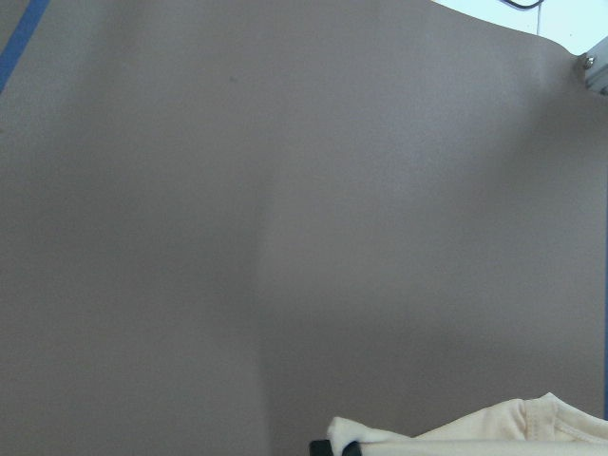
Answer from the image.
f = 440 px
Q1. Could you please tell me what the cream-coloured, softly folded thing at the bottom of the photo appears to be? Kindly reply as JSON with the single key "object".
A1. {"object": "a piece of cream-coloured fabric"}

Q2. In terms of distance to the camera, which is greater: the spot at pixel (329, 417) or the spot at pixel (554, 202)?
A2. The spot at pixel (554, 202).

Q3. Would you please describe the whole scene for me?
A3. Most of the view is taken up by a smooth, plain grey-brown surface. Some cream-coloured fabric with a seam shows at the bottom right, and there is a blue strip at the top left. In the top right corner, a bright white area has a dark, thin cable-like line and a greyish metallic-looking part beside it.

Q4. The spot at pixel (603, 43) vs the point at (493, 433): is the first one nearer the camera?
A4. No.

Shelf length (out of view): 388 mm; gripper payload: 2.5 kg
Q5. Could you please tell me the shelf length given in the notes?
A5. The shelf length given in the notes is 388 mm.

Q6. Which has the larger depth value, the spot at pixel (371, 252) or the spot at pixel (492, 86)?
A6. The spot at pixel (492, 86).

Q7. What's the range from the camera to the spot at pixel (286, 87) (inches)?
A7. 11.1 inches.

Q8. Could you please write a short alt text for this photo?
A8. A plain grey-brown surface fills most of the view, with cream-coloured fabric at the bottom right edge.

